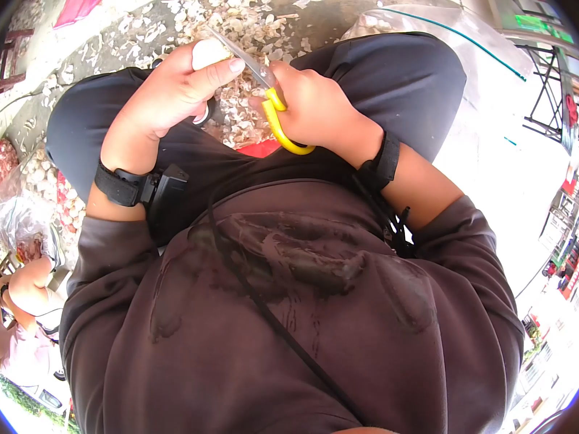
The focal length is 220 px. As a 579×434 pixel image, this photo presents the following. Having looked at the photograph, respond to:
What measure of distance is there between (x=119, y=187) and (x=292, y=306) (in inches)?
7.45

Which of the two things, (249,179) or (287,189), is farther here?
(249,179)

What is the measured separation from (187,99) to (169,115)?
2.1 centimetres

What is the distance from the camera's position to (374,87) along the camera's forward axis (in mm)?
235

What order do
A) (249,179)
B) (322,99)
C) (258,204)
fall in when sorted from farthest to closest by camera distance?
(249,179), (258,204), (322,99)

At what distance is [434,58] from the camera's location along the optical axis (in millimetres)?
183

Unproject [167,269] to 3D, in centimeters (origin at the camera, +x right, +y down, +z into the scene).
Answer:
(-11.0, 4.8, 17.5)

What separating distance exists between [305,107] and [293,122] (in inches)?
0.80

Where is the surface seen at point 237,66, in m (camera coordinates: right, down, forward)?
(-0.044, -0.131, 0.157)

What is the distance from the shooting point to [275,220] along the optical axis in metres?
0.21

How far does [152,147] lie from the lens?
18.8 centimetres

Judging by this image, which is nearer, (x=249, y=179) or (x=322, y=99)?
(x=322, y=99)

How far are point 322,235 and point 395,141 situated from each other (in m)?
0.14

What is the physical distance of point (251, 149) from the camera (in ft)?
1.95

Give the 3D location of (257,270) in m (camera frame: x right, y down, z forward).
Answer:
(-0.029, 0.047, 0.192)

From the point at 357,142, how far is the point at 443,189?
0.12 m

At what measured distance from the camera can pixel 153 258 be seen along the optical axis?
232 millimetres

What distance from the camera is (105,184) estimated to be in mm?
158

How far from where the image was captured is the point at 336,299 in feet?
0.54

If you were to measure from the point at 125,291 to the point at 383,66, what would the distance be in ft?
1.31

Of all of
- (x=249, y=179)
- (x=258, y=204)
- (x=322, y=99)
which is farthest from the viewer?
(x=249, y=179)

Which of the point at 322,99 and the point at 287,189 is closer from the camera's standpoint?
the point at 322,99

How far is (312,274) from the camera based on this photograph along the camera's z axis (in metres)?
0.17
